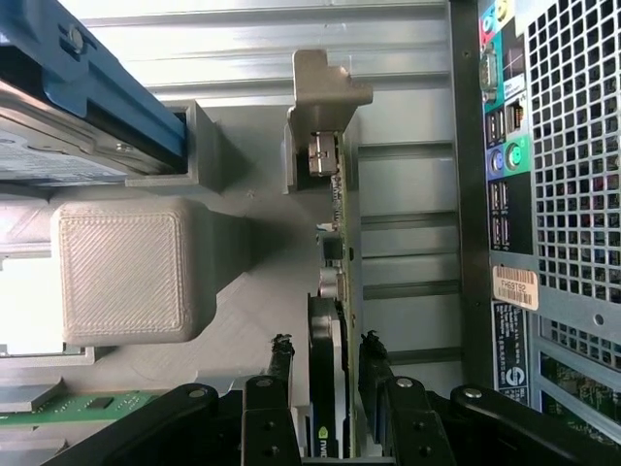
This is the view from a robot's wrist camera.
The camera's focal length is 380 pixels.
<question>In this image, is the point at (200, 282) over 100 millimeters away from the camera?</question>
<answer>No</answer>
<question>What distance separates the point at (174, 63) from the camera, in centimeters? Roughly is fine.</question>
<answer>About 22 centimeters</answer>
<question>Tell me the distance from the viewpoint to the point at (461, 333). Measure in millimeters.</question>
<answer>About 217 millimeters</answer>
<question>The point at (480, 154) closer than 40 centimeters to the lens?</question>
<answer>Yes</answer>
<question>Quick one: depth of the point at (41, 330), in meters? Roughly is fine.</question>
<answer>About 0.19 meters</answer>
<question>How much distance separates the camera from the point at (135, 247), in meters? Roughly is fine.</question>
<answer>About 0.07 meters</answer>
